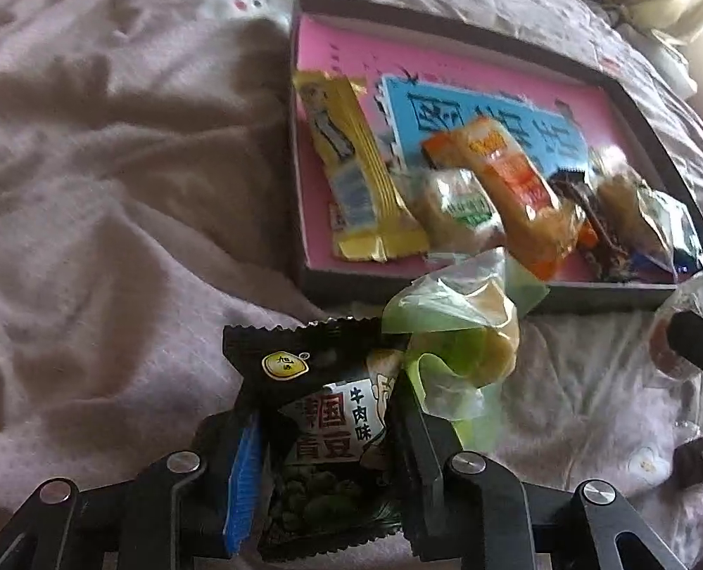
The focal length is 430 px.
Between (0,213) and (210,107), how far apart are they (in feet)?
0.382

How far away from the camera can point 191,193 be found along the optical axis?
18.2 cm

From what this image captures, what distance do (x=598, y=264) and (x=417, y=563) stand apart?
0.178 meters

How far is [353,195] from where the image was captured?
0.182 meters

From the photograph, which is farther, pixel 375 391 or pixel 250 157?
pixel 250 157

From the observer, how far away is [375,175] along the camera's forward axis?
18.1 cm

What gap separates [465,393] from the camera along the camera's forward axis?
120mm

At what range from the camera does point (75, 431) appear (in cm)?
11.2

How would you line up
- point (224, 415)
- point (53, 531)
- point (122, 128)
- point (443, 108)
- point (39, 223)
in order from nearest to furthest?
point (53, 531) → point (224, 415) → point (39, 223) → point (122, 128) → point (443, 108)

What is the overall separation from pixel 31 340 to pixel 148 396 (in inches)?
2.20

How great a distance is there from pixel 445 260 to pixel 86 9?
0.312 meters

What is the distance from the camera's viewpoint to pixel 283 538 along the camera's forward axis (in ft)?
0.319

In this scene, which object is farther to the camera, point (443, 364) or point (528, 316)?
point (528, 316)

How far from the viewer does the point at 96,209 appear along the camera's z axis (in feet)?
0.547

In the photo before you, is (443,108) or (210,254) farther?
(443,108)

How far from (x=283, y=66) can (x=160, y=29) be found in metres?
0.080

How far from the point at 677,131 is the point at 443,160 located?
1.357ft

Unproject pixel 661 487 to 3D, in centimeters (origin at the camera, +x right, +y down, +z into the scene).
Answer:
(17.2, 11.3, 17.6)

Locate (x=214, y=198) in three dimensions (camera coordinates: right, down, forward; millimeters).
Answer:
(-60, -38, 182)

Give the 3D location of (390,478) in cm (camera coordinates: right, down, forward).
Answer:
(1.0, 4.7, 9.8)

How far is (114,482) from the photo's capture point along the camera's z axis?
0.359 ft

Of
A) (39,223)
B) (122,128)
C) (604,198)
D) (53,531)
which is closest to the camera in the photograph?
(53,531)

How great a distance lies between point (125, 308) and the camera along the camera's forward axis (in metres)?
0.134
